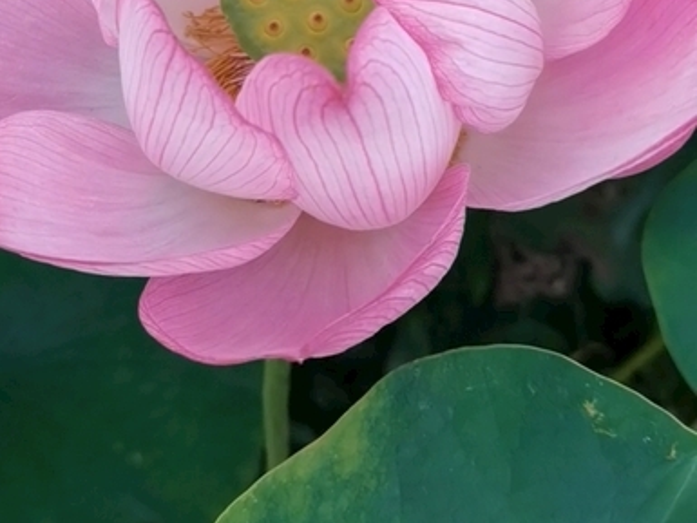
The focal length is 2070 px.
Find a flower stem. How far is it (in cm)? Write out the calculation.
Location: (276, 409)
Endpoints: (268, 471), (276, 357)
Apparent span = √((276 - 268)² + (471 - 357)²) = 114 px
True span ≈ 3.3 cm
Distance = focal length × true span / apparent span = 2070 × 3.3 / 114 = 59.9 cm
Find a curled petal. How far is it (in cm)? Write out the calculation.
Location: (312, 288)
Endpoints: (160, 341), (460, 236)
Apparent span = √((460 - 160)² + (341 - 236)²) = 318 px
True span ≈ 7.3 cm
Distance = focal length × true span / apparent span = 2070 × 7.3 / 318 = 47.5 cm
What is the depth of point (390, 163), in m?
0.44
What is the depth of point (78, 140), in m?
0.47
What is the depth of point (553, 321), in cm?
61.5
